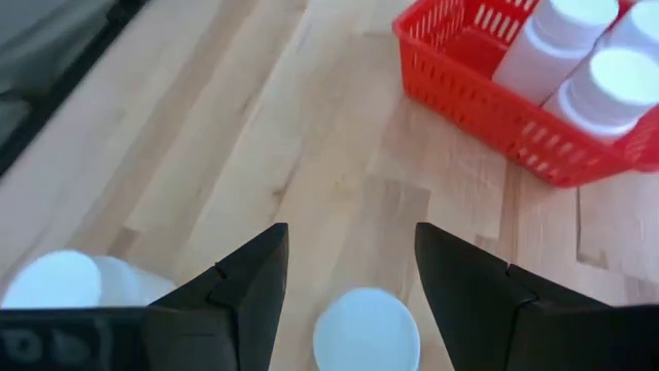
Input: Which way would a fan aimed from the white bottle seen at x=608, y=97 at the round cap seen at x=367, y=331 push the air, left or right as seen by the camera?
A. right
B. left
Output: B
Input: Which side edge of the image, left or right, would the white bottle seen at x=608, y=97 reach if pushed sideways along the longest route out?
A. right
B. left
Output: B
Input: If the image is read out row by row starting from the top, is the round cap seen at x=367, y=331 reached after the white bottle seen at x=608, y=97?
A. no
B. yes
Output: B
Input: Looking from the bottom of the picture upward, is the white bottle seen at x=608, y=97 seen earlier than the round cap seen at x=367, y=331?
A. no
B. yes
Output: A
